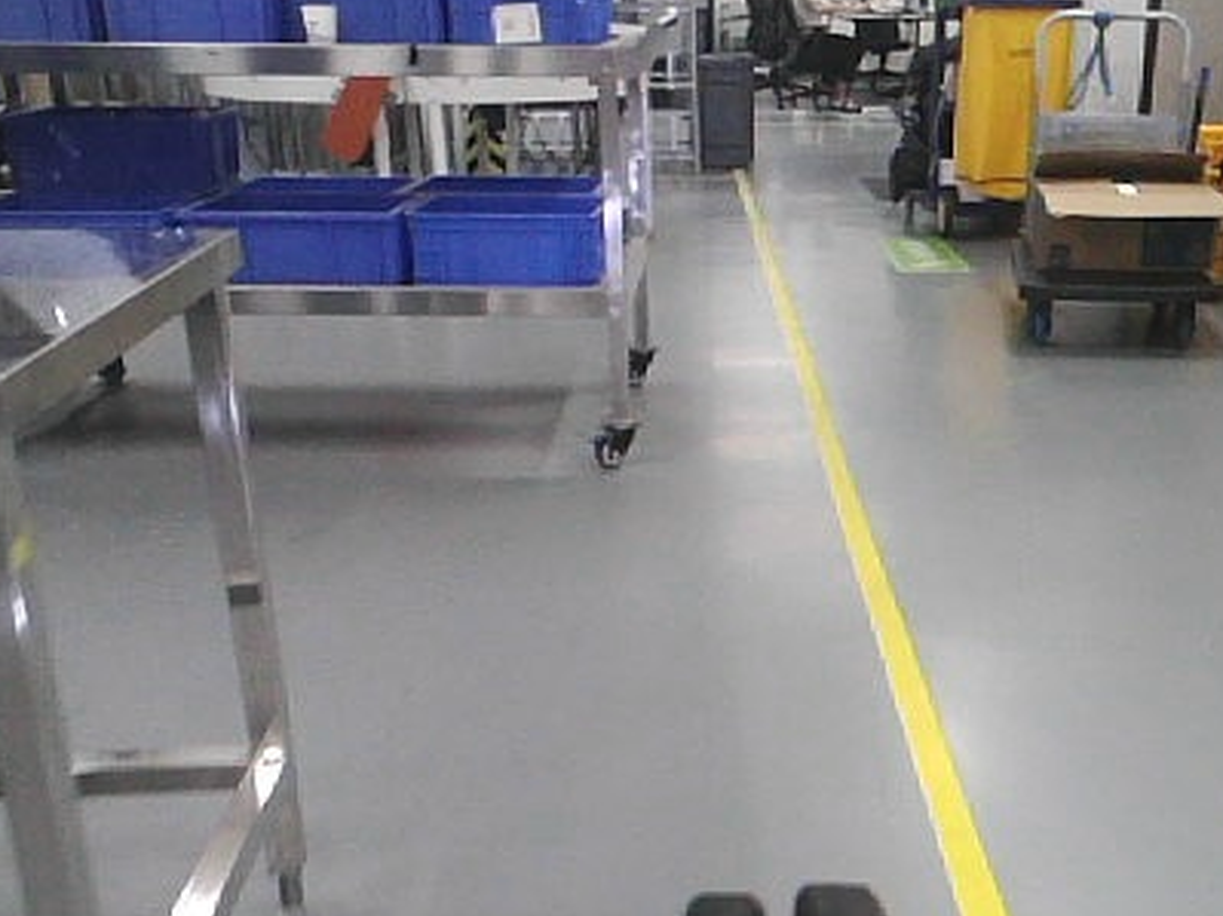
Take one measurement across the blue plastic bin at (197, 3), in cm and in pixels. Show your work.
Physical size ≈ 35.8 cm
Endpoints: (102, 3), (280, 3)
Size in the image = 280 - 102 = 178 px
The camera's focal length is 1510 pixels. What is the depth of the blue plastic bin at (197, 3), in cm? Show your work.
Depth = focal length * physical size / size in the image = 1510 * 35.8 / 178 = 303.7 cm
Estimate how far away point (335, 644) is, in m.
2.50
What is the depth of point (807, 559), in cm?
287.6
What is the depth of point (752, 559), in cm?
287.3
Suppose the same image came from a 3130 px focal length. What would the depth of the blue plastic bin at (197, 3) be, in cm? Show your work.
Depth = focal length * physical size / size in the image = 3130 * 35.8 / 178 = 629.5 cm
